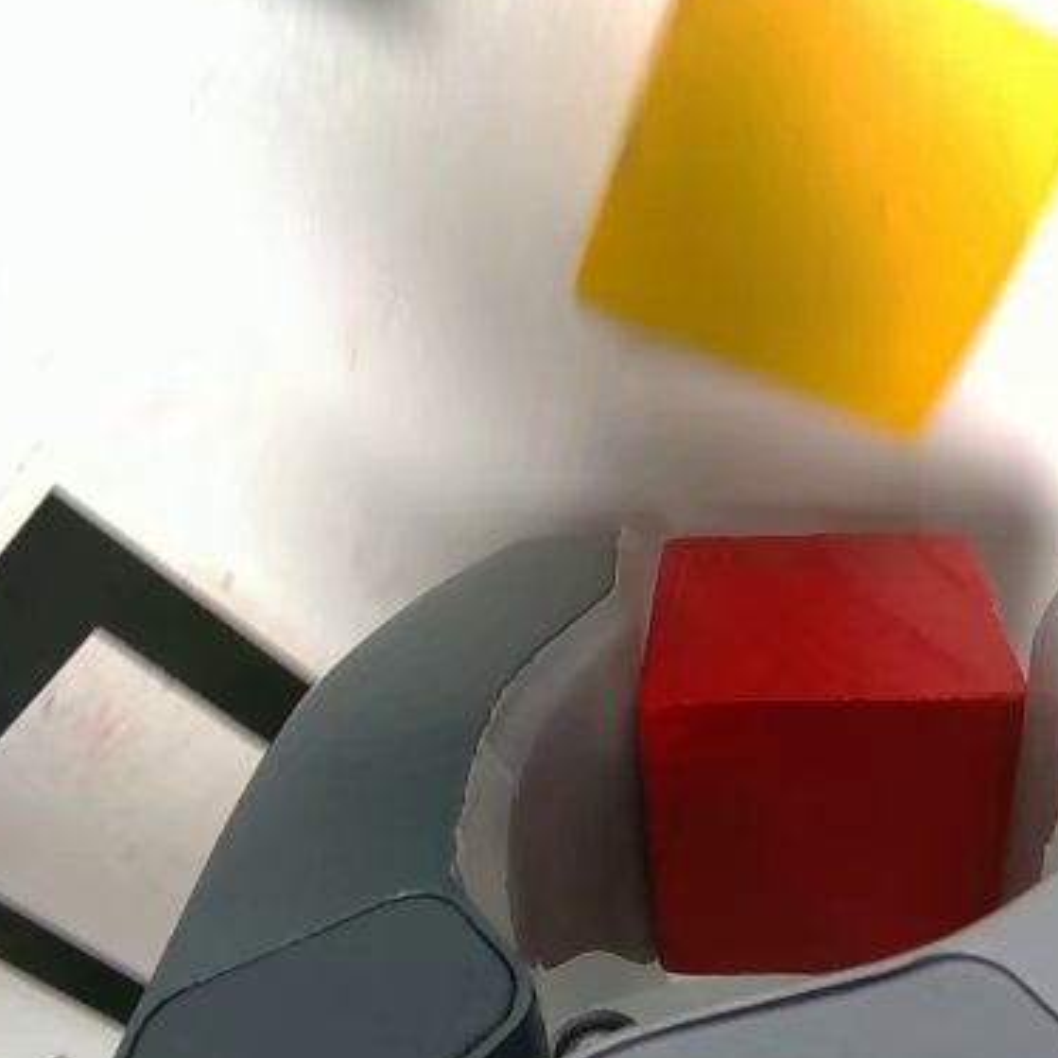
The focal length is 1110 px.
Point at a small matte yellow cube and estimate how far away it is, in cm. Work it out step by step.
Location: (855, 134)
Endpoints: (645, 89), (1019, 246)
Apparent span = sqrt((1019 - 645)^2 + (246 - 89)^2) = 406 px
Real span: about 5.2 cm
Depth = focal length * real span / apparent span = 1110 * 5.2 / 406 = 14.2 cm
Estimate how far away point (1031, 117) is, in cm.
13.5
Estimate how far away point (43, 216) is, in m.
0.145
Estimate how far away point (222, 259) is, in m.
0.148
